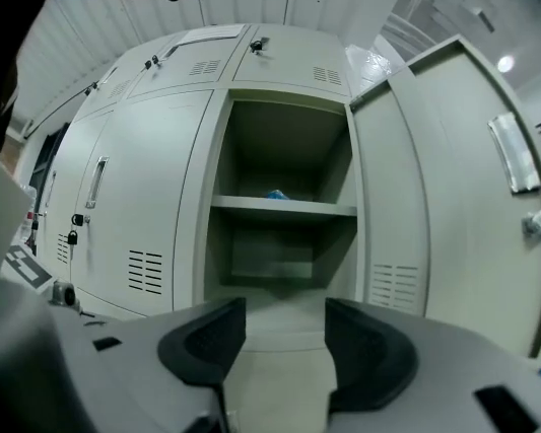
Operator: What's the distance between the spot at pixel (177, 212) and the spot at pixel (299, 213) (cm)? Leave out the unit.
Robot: 21.1
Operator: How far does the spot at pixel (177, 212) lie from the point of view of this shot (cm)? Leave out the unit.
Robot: 20.9
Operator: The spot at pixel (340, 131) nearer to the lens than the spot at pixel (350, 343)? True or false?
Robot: false
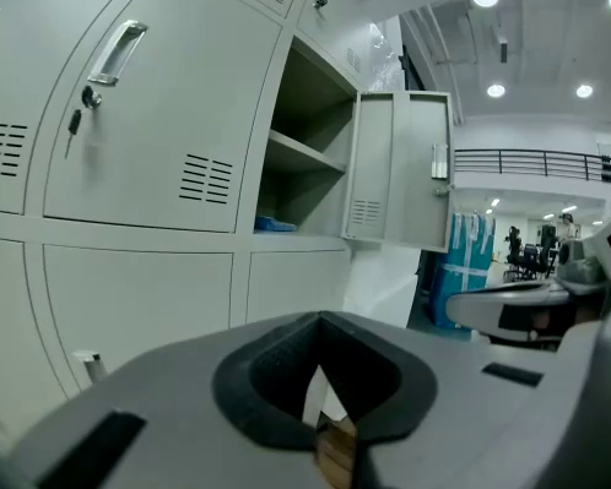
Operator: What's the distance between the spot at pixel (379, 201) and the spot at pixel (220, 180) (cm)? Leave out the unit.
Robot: 36.0
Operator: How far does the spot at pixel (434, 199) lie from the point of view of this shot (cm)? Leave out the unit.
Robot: 37.2
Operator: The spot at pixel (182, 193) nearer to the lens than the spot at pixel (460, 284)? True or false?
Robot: true
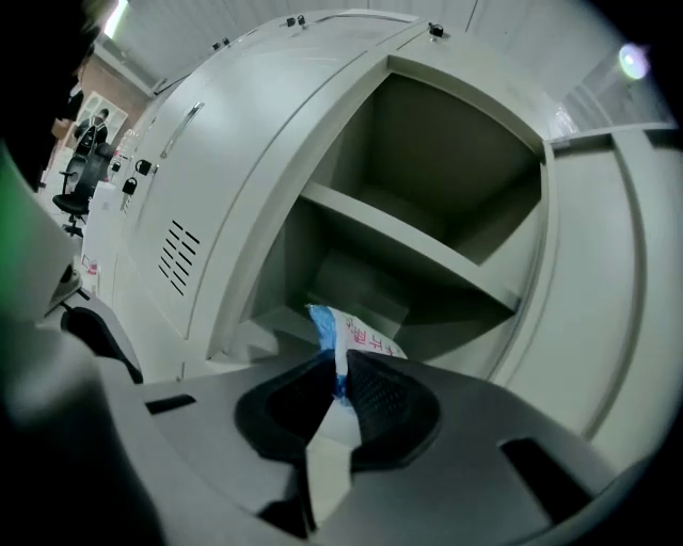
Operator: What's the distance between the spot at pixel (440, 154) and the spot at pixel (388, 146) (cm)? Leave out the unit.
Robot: 12.2
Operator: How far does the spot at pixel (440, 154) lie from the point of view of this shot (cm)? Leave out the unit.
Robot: 24.8
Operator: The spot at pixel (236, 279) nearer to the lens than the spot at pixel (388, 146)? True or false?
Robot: true
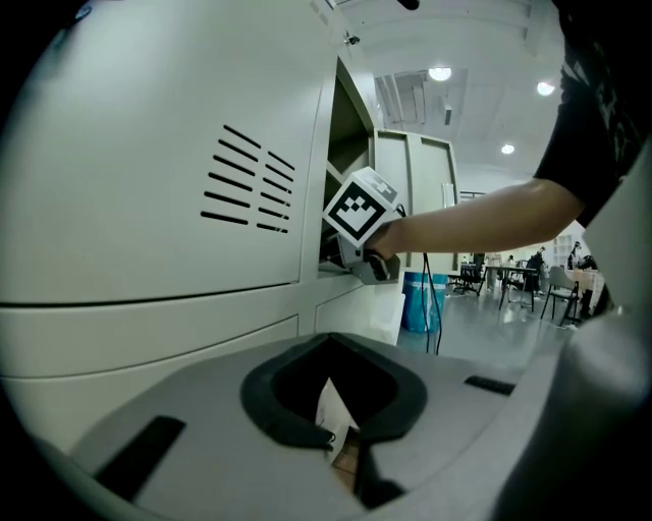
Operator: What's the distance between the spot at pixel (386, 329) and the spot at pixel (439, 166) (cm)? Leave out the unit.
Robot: 52.1
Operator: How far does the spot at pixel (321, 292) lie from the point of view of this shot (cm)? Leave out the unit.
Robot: 17.4
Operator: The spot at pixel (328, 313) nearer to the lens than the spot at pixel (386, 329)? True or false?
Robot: true
